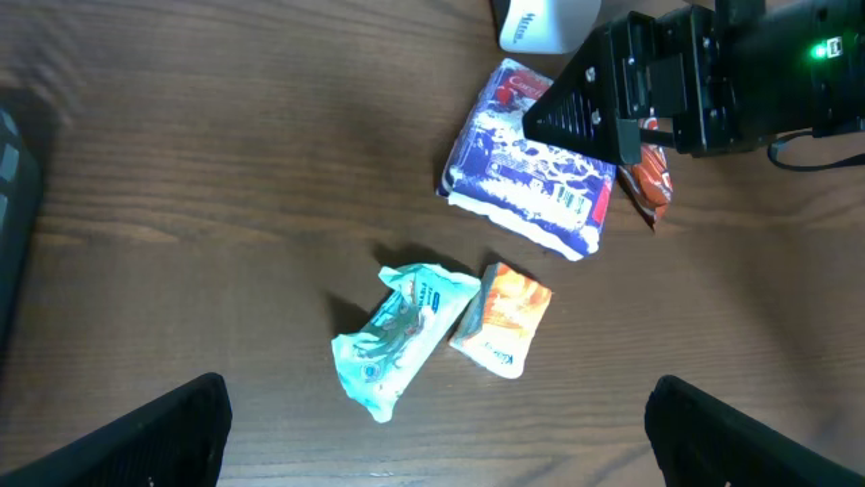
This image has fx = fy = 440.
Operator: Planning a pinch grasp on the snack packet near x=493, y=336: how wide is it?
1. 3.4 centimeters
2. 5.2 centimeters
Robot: 2. 5.2 centimeters
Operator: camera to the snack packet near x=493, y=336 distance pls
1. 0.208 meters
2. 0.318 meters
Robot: 2. 0.318 meters
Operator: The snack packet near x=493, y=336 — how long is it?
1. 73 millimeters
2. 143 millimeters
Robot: 1. 73 millimeters
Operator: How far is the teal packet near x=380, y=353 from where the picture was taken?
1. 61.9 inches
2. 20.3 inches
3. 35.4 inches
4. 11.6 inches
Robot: 4. 11.6 inches
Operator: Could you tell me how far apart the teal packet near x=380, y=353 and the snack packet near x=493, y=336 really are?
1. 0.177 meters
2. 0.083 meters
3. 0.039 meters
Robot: 2. 0.083 meters
